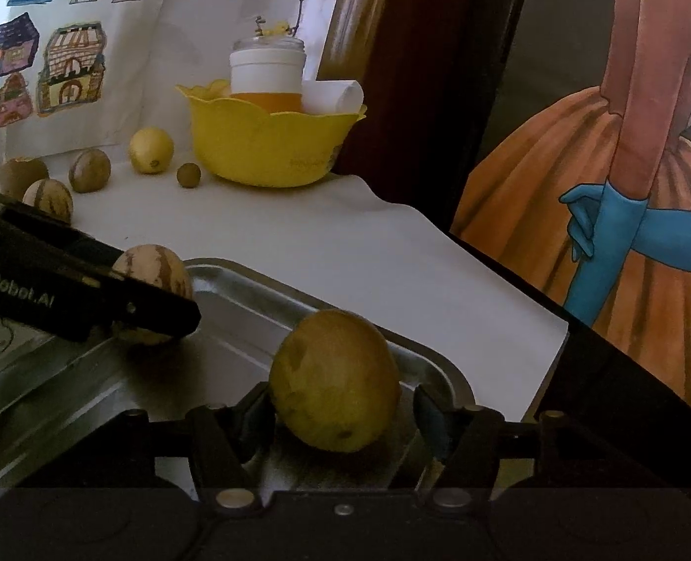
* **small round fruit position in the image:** column 189, row 174
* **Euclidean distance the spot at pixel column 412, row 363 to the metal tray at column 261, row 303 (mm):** 98
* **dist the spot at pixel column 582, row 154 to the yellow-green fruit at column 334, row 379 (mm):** 539
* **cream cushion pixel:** can't see any cream cushion
